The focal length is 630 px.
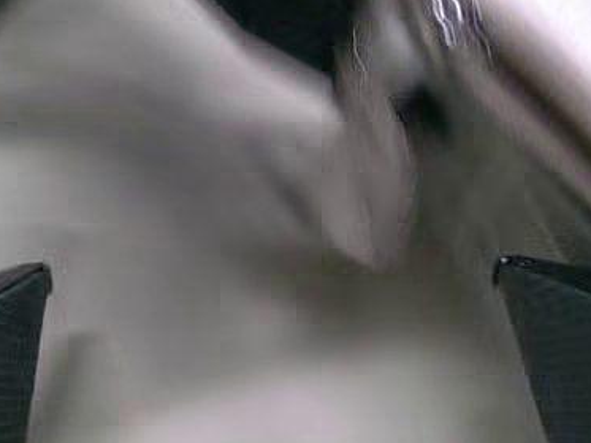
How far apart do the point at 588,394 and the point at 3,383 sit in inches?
2.85

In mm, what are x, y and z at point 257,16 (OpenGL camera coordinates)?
(-8, 40, -124)

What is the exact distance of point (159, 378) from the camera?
11.3 cm

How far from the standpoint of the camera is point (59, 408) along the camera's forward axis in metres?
0.098

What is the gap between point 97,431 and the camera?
0.100 m

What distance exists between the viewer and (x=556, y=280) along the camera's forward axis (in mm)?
87

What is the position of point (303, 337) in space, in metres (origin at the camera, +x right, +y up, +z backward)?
(0.001, -0.025, -0.134)

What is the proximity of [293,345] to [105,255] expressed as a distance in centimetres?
4.4

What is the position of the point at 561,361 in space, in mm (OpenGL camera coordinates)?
(35, -19, -87)

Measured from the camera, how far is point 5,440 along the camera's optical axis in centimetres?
7.3

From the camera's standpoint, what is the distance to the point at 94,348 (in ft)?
0.355

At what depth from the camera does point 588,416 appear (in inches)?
3.18

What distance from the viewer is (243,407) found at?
0.389ft

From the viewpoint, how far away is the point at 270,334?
0.132 metres
